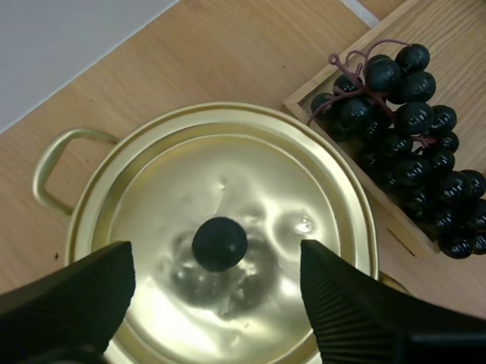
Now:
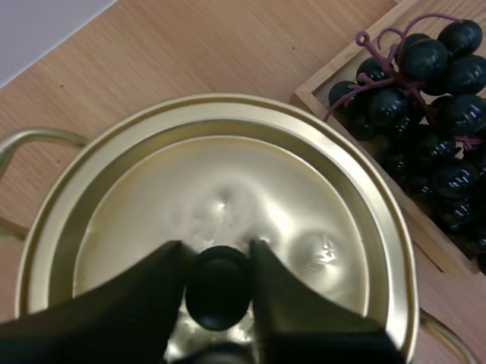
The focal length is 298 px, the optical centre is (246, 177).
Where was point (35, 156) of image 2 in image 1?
[68, 157]
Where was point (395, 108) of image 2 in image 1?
[362, 113]
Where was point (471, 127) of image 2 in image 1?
[421, 128]
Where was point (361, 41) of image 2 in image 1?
[333, 61]
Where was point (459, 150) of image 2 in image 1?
[421, 149]
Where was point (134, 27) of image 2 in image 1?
[152, 52]
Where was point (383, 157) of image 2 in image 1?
[359, 155]
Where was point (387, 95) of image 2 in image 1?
[355, 103]
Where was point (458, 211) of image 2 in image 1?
[419, 199]
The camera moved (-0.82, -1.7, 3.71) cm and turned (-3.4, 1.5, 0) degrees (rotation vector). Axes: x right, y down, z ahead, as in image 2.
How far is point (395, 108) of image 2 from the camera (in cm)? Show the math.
Same point in image 1: (362, 113)
Lens distortion: small
Corrected for the turn = (362, 113) rotated by (3.4, -1.5, 0) degrees = (355, 95)
Parallax in x = 355 - 395 = -40 px
Pixels from centre = 355 - 246 = 109 px
Depth = (focal length * move right - pixels from centre * move ahead) / parallax = (298 * (-0.82) - 109 * 3.71) / (-40) = (-244.36 - 404.39) / (-40) = -648.75 / (-40) = 16.2 cm
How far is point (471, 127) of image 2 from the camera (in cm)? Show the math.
Same point in image 1: (421, 128)
Lens distortion: small
Corrected for the turn = (421, 128) rotated by (3.4, -1.5, 0) degrees = (413, 111)
Parallax in x = 413 - 471 = -58 px
Pixels from centre = 413 - 246 = 167 px
Depth = (focal length * move right - pixels from centre * move ahead) / parallax = (298 * (-0.82) - 167 * 3.71) / (-58) = (-244.36 - 619.57) / (-58) = -863.93 / (-58) = 14.9 cm
